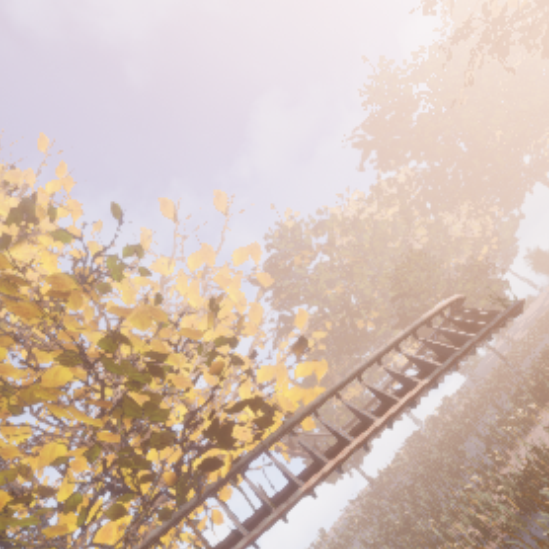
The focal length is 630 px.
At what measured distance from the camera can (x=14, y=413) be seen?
12198 millimetres

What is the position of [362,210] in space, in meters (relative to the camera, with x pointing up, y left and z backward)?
(6.41, -9.04, -63.90)

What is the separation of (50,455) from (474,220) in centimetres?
5671

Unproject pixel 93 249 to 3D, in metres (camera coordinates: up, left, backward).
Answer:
(0.51, 3.85, -13.82)

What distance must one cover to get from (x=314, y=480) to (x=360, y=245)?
142ft

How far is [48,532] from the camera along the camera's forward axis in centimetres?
1207

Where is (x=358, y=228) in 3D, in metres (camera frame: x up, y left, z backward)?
(4.40, -8.26, -61.06)

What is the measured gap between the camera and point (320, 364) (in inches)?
729

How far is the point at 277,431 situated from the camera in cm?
1736

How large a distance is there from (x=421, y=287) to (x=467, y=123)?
26.5 m

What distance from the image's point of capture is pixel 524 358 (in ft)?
167

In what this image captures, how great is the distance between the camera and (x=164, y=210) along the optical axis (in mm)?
17027

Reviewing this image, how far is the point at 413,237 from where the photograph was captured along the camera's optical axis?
5793 cm

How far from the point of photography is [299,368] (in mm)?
18722

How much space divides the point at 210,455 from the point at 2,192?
10.5m

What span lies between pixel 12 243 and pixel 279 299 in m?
48.7

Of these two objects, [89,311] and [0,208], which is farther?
[0,208]

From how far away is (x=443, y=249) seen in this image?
206 feet

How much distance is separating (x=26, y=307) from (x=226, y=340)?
5133 millimetres
